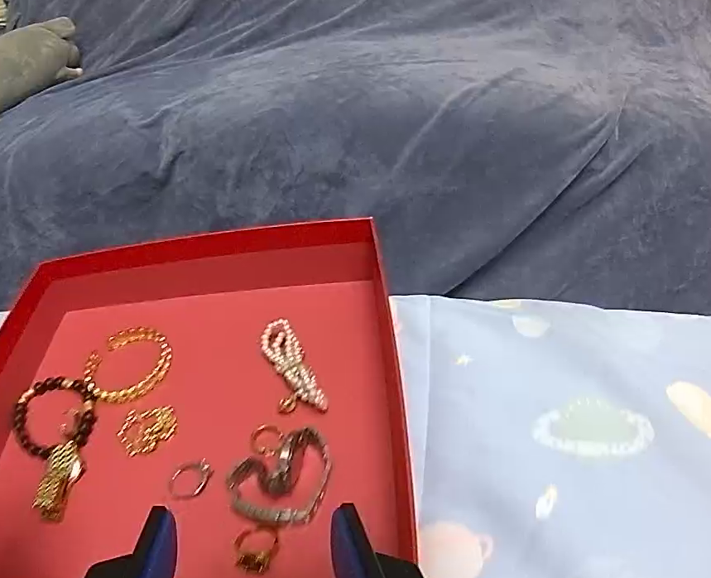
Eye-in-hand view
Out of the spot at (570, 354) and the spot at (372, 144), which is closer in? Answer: The closer one is the spot at (570, 354).
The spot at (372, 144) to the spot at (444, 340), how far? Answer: It comes to 48.0 centimeters.
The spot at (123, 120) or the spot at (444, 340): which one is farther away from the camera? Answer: My answer is the spot at (123, 120).
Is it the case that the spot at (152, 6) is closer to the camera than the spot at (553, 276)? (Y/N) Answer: N
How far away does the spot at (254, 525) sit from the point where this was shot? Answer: I'd say 21.4 centimeters.
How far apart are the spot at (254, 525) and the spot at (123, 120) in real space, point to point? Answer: About 75.2 centimeters apart.
